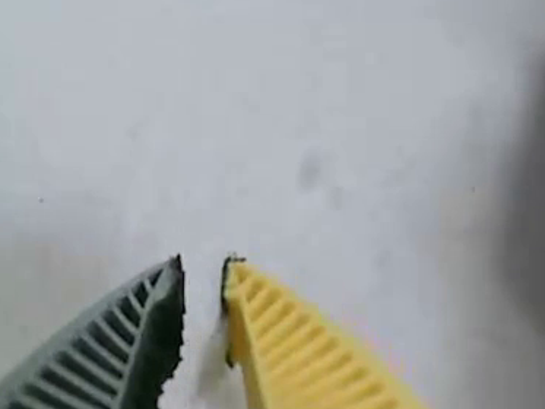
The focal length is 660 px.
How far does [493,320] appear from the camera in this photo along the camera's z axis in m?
0.207

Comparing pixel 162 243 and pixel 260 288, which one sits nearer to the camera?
pixel 260 288

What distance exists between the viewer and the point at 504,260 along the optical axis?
217 millimetres

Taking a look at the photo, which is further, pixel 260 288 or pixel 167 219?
pixel 167 219

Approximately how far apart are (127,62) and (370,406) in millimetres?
182

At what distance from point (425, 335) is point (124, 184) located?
10.6 centimetres

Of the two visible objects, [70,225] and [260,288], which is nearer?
[260,288]

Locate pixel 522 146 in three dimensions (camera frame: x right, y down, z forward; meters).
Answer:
(0.088, -0.021, 0.239)

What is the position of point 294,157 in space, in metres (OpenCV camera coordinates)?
(0.008, -0.017, 0.230)

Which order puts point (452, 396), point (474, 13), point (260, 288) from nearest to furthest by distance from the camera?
point (260, 288) → point (452, 396) → point (474, 13)

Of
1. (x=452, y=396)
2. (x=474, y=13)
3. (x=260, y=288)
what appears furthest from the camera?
(x=474, y=13)

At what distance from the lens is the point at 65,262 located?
0.204 meters

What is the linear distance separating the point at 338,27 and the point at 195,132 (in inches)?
2.97

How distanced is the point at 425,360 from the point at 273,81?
11.1 centimetres

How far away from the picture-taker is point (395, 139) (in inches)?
9.30

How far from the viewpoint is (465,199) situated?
0.227 meters

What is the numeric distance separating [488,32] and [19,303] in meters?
0.200

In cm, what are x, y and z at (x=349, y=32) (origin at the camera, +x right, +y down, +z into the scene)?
(3.0, -6.8, 25.9)

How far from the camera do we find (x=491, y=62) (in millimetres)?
257

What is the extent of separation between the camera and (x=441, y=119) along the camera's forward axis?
9.54 inches

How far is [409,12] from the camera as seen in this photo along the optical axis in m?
0.266

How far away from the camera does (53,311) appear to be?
7.72 inches

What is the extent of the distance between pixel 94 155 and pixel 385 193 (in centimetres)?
10.0
